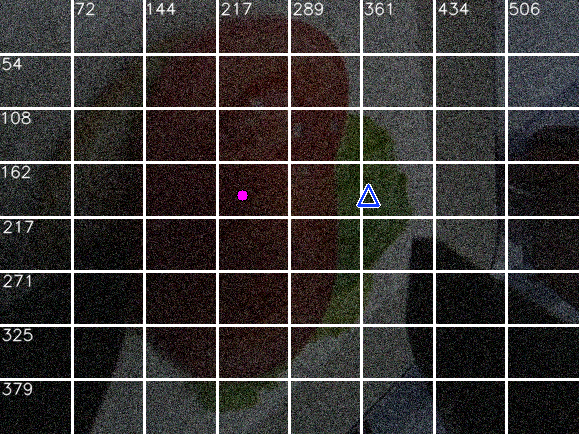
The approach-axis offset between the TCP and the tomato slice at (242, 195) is 0.6 inches.
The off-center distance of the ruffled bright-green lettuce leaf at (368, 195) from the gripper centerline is 1.3 inches right.
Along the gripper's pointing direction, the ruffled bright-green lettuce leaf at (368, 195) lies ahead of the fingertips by 1.9 inches.
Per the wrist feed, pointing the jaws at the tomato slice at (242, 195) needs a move up.
